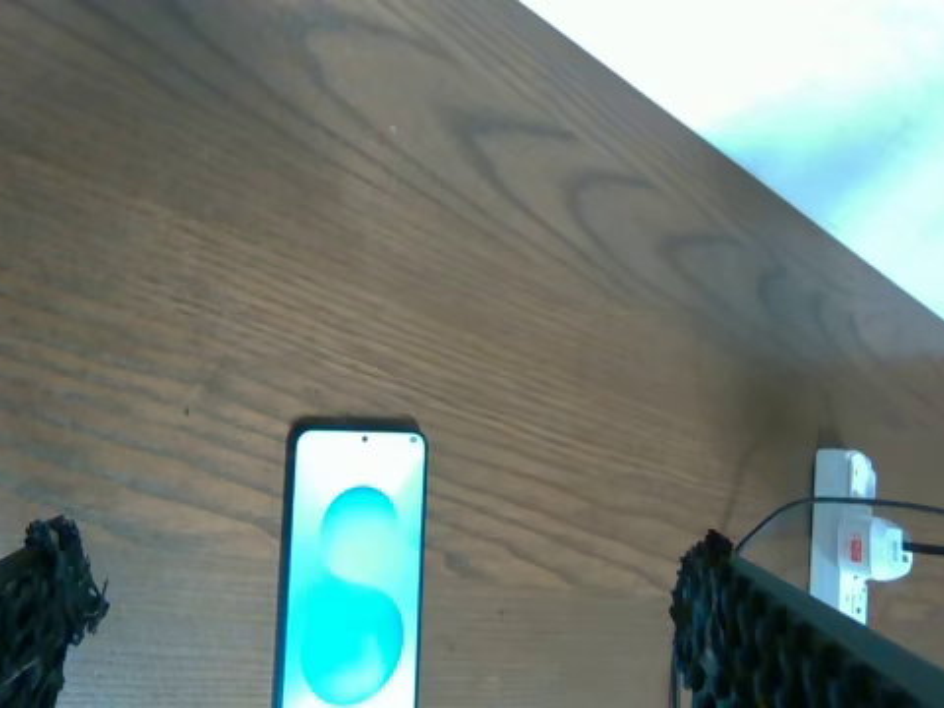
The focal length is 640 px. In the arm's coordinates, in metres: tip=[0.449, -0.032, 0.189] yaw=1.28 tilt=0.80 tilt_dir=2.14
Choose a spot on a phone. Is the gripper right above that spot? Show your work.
Phone: pixel (354, 567)
Spot straight below the gripper: (111, 484)
Gap right in the image ≈ 0.108 m
Gap up in the image ≈ -0.042 m
Image right, in the arm's axes = (cos(yaw), sin(yaw)) = (cos(1.28), sin(1.28)) = (0.287, 0.958)
Image up, in the arm's axes = (-sin(yaw), cos(yaw)) = (-0.958, 0.287)
Move = gap right · image right + gap up · image up = 0.108 · (0.287, 0.958) + (-0.042) · (-0.958, 0.287) = (0.071, 0.091) m
New position = tip + move = (0.449, -0.032) + (0.071, 0.091) = (0.520, 0.059) m
Distance to move = √(0.071² + 0.091²) = 0.115 m
Lined up (within 0.02 m)? 0.115 ≥ 0.02, so no
